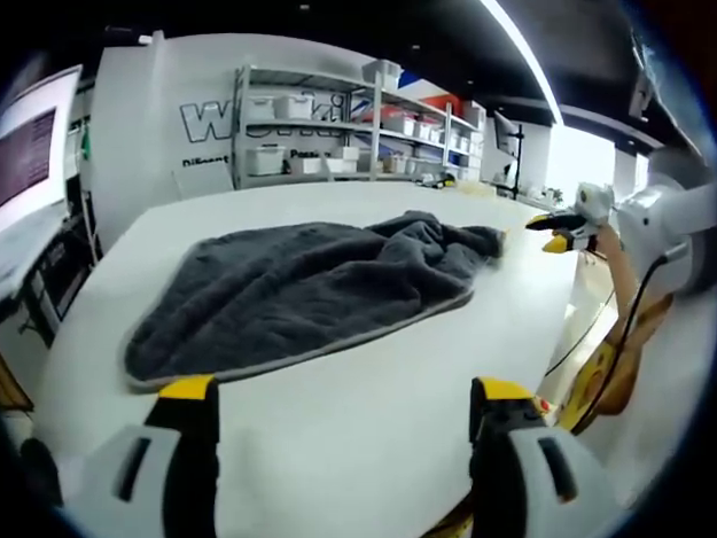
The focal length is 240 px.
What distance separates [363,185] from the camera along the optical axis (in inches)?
45.54

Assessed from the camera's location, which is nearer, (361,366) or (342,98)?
(361,366)

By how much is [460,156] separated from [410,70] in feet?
7.034

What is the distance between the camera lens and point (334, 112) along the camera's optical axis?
2920 mm

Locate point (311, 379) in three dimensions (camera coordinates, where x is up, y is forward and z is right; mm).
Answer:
(-85, 169, -36)

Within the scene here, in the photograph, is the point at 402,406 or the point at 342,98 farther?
the point at 342,98

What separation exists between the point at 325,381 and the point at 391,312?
0.099m

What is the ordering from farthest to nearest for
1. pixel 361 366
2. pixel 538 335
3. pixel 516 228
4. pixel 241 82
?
1. pixel 241 82
2. pixel 516 228
3. pixel 538 335
4. pixel 361 366

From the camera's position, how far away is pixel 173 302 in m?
0.206

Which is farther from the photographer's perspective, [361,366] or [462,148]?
[462,148]

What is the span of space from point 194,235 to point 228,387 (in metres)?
0.420

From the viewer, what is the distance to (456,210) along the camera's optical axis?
78.0cm

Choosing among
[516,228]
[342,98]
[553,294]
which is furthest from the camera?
[342,98]

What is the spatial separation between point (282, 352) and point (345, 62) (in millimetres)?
3934

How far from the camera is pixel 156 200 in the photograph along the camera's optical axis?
1885 mm

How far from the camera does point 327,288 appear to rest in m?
0.262

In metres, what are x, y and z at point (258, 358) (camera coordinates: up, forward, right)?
(-0.071, 0.171, -0.079)

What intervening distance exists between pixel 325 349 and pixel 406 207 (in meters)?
0.639

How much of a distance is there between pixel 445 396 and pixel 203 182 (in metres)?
1.708

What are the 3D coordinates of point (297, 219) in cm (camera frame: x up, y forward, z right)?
(11.6, 54.6, -14.3)

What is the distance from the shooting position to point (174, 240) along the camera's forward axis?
414 mm

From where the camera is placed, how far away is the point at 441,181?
4.777 feet

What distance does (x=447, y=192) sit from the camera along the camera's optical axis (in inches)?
48.99
